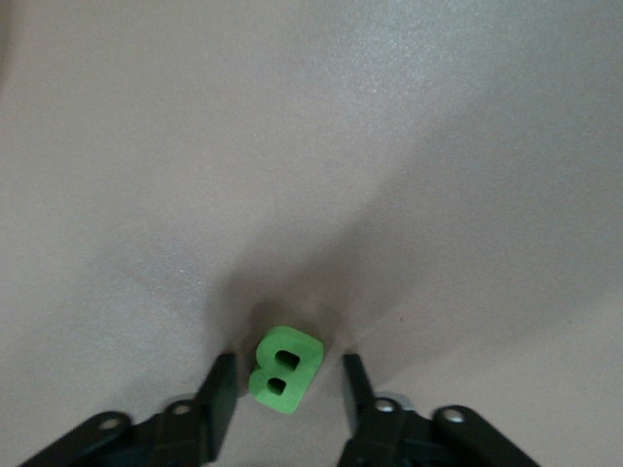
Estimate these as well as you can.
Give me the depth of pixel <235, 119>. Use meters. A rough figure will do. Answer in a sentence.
The distance between the lens and pixel <235, 119> is 0.14 m.
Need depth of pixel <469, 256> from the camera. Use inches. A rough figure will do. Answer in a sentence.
The range from the camera to pixel <469, 256> is 6 in.
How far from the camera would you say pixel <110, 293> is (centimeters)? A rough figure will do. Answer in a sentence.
Looking through the camera, pixel <110, 293> is about 15 cm away.
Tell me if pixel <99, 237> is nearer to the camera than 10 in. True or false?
True
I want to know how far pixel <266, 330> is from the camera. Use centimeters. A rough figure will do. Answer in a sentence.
Pixel <266, 330> appears at a camera distance of 15 cm.
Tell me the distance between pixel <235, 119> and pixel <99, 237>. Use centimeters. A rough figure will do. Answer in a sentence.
The vector from pixel <235, 119> to pixel <99, 237> has a length of 7 cm.
